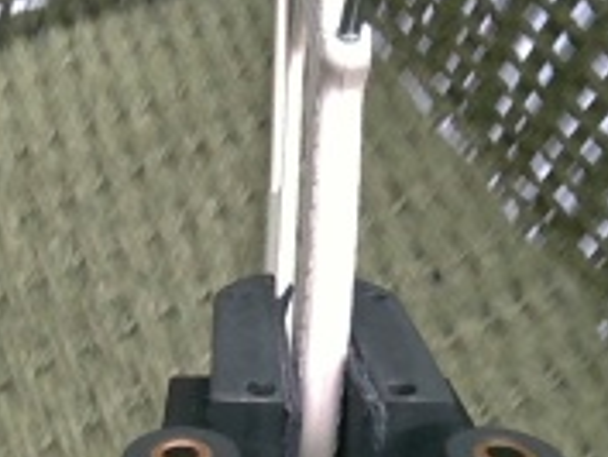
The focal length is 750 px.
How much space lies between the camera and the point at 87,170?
24.8 cm

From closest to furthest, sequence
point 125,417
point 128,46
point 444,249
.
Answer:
1. point 125,417
2. point 444,249
3. point 128,46

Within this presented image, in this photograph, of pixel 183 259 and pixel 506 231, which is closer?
pixel 183 259

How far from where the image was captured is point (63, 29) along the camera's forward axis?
284 mm

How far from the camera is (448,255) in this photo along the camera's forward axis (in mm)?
246

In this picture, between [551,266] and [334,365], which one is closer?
[334,365]

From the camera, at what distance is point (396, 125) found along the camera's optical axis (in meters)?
0.28

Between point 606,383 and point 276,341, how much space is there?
0.17m

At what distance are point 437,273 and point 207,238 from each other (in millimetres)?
74

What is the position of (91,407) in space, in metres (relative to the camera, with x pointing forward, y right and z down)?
(0.203, -0.060, 0.051)

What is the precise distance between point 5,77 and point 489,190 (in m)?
0.18

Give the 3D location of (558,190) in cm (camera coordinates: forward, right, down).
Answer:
(24.1, 7.7, -1.1)

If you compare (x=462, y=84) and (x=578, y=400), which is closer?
(x=578, y=400)

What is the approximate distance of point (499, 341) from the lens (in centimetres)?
23.1

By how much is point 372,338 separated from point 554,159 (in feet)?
0.54

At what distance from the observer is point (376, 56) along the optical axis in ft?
0.97

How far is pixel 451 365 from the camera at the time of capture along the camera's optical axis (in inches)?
8.79

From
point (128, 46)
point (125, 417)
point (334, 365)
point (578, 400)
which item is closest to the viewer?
point (334, 365)

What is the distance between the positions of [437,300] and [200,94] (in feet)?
0.37

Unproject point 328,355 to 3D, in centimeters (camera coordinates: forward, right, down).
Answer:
(8.6, 0.3, 1.5)

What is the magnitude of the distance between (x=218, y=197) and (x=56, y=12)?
0.11 meters

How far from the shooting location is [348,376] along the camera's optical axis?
86mm

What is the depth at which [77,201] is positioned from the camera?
24.1 cm
